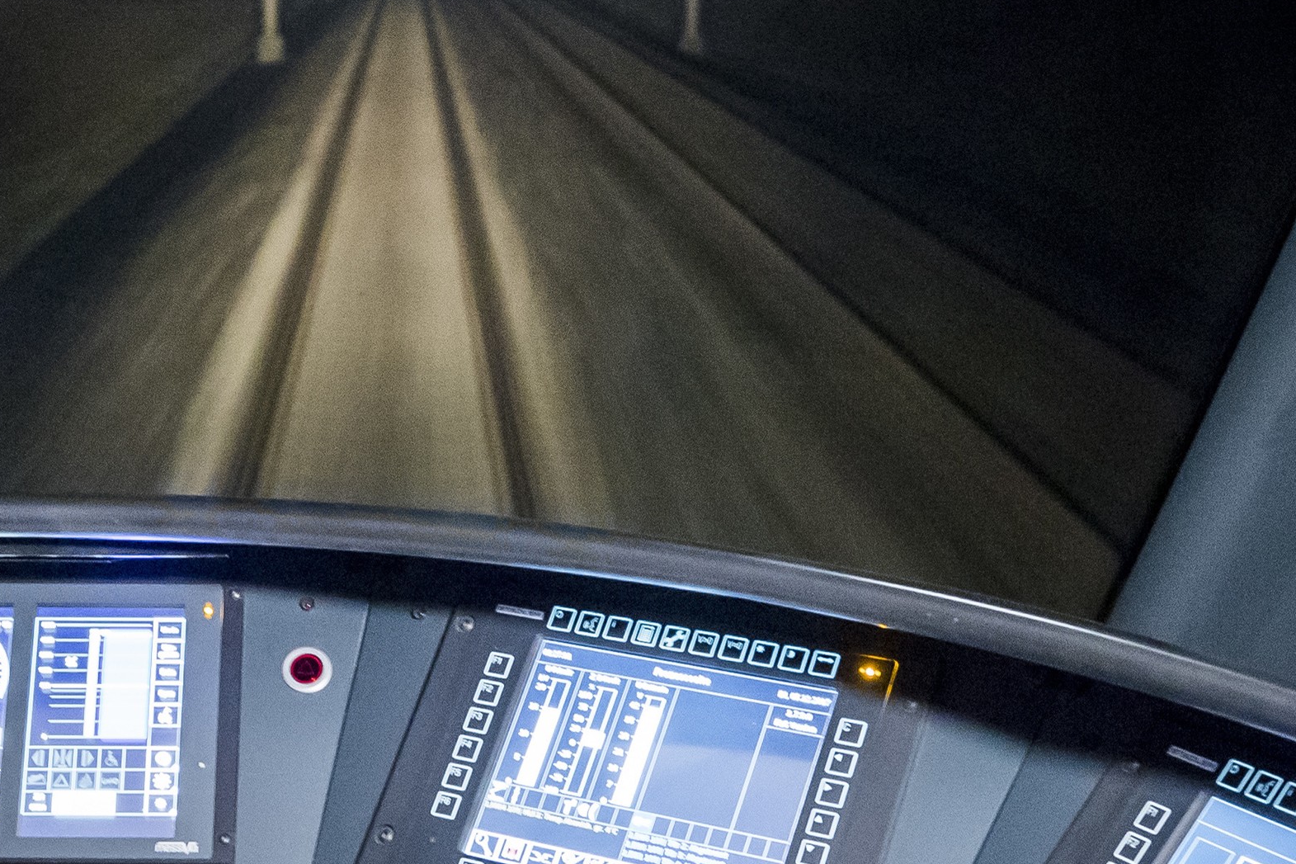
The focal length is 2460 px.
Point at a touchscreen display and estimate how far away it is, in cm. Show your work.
Position in the image: (652, 780)
Edges: (454, 753), (844, 790)
Size in pixels = sqrt((844 - 454)**2 + (790 - 753)**2) = 392 px
Real size ~ 27.2 cm
Depth = focal length * real size / size in pixels = 2460 * 27.2 / 392 = 170.7 cm
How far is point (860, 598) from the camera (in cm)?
161.6
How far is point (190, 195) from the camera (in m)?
2.477
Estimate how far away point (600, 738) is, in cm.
173.3
